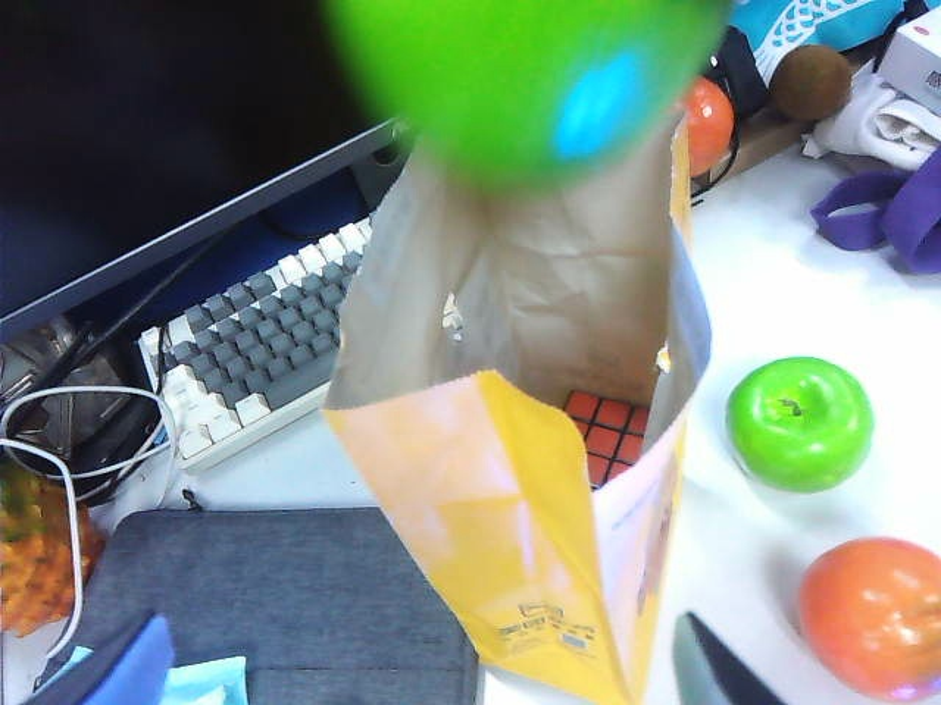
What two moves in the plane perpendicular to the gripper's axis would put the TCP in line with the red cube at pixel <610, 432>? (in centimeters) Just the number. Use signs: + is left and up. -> [-8.4, -15.8]
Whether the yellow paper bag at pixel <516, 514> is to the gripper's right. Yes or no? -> yes
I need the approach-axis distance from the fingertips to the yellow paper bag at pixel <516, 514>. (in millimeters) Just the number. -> 99
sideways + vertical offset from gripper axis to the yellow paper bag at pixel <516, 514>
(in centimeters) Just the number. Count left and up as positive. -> [-1.9, -7.1]
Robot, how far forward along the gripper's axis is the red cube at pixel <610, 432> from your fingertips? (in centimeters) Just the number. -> 26.6
